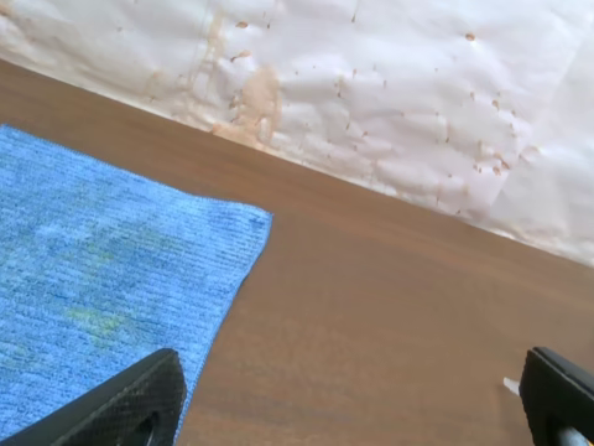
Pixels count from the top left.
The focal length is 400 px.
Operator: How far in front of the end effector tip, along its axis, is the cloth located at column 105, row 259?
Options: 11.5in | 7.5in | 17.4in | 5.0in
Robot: 7.5in
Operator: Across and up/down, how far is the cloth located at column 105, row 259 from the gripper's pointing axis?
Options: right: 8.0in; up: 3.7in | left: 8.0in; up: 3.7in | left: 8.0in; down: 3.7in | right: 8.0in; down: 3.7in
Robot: left: 8.0in; down: 3.7in
